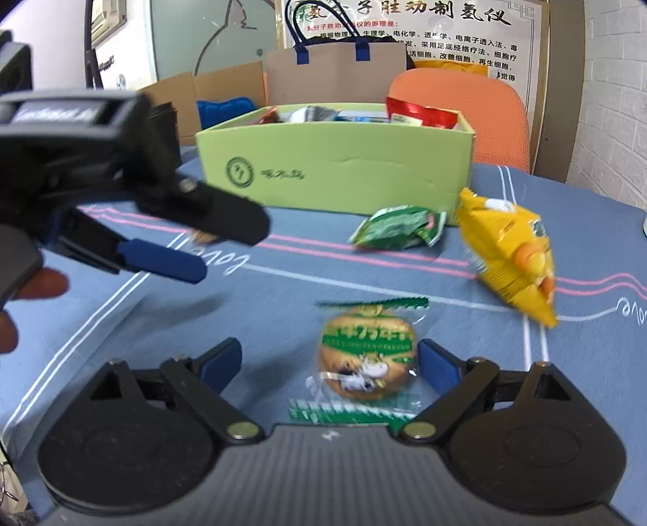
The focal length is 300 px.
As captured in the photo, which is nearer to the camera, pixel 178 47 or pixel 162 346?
pixel 162 346

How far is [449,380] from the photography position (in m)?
0.099

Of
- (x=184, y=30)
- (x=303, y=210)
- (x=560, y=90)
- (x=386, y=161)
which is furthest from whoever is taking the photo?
(x=184, y=30)

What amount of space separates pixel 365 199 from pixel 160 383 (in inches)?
9.49

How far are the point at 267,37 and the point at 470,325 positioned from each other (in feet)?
4.268

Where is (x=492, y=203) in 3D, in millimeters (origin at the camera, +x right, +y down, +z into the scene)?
(118, -48, 198)

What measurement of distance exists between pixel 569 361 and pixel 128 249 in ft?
0.915

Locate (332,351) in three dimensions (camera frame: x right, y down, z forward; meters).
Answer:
(0.000, 0.040, 0.144)

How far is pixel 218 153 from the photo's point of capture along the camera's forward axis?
295mm

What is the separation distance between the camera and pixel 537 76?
67.4 cm

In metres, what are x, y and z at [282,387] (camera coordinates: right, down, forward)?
(-0.027, 0.063, 0.151)

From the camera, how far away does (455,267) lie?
22.1 cm

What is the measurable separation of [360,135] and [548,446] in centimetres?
25.2

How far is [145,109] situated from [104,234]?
11.4 centimetres

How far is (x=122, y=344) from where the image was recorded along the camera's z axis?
6.83 inches

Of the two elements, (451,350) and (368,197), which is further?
(368,197)

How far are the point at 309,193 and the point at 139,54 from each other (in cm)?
182.6

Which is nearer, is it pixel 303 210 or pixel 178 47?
pixel 303 210

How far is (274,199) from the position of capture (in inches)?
12.18

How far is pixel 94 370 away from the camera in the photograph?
0.502ft

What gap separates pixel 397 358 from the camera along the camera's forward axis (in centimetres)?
12.6

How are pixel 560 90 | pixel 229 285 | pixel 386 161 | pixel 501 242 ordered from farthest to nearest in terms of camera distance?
pixel 560 90 > pixel 386 161 > pixel 229 285 > pixel 501 242

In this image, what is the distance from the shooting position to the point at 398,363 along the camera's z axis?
12.5cm
